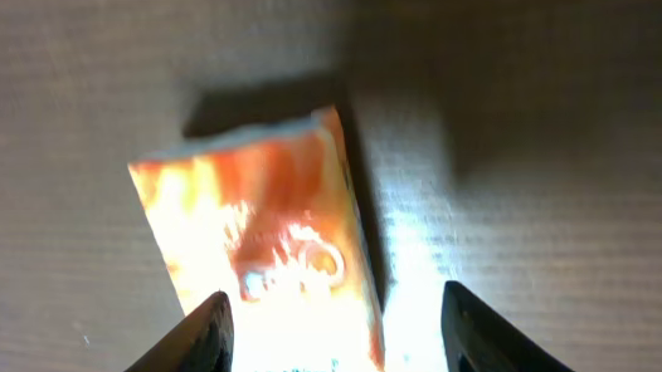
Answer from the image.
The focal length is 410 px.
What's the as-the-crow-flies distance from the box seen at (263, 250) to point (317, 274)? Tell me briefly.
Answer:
About 1.4 cm.
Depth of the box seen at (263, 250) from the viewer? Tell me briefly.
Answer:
Somewhere near 9.8 cm.
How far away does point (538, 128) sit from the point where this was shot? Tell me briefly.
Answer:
Roughly 10.5 cm from the viewpoint.
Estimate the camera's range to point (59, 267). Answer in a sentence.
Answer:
I'd say 15.3 cm.
